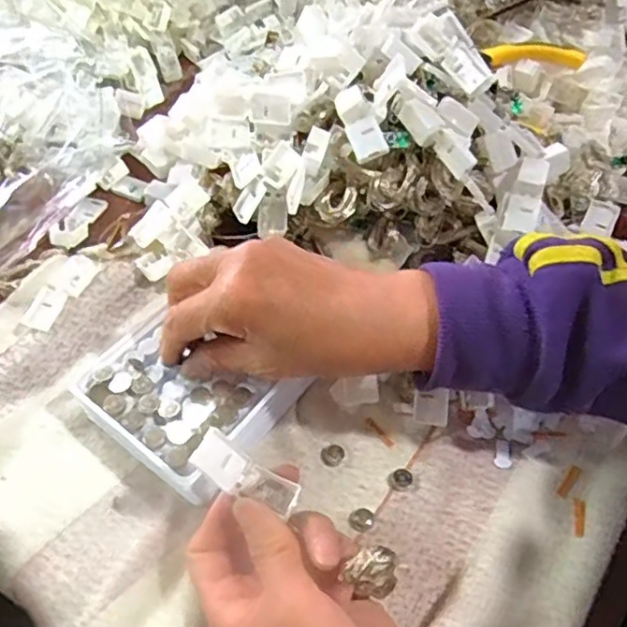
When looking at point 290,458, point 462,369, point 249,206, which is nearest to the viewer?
point 462,369

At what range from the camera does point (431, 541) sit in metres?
0.33

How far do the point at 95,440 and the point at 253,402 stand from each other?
0.313 feet

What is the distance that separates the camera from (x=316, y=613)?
0.818ft

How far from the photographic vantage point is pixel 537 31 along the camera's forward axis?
54.5cm

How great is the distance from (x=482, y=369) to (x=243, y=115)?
0.743ft

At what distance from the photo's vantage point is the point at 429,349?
0.30 meters

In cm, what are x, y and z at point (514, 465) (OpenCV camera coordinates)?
(11.2, 8.5, 35.4)

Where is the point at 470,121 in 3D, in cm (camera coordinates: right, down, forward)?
(9.4, -11.6, 38.2)

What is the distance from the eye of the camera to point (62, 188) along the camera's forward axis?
47.4cm

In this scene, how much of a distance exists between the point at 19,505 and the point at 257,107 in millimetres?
270

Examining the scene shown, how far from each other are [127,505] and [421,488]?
157 millimetres

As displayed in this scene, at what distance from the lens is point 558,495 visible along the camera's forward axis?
344 millimetres

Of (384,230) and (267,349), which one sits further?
(384,230)

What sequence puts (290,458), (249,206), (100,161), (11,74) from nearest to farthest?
(290,458) < (249,206) < (100,161) < (11,74)

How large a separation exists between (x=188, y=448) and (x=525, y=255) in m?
0.19

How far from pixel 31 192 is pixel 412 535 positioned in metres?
0.36

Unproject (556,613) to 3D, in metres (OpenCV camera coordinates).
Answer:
(0.117, 0.144, 0.306)

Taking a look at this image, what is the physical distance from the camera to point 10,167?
1.499 ft

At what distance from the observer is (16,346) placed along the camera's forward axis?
38.2 centimetres

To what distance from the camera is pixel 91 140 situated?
50.9 centimetres

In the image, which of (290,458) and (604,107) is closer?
(290,458)

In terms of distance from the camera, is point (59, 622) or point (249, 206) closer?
point (59, 622)
